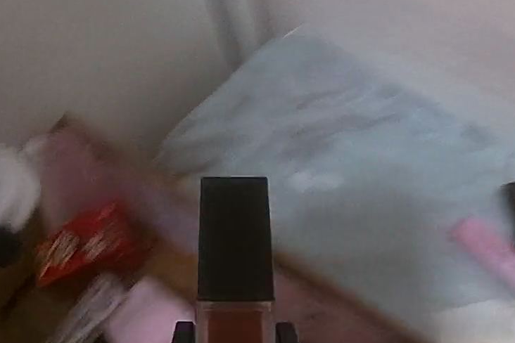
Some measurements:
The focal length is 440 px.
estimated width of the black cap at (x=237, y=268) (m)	0.020
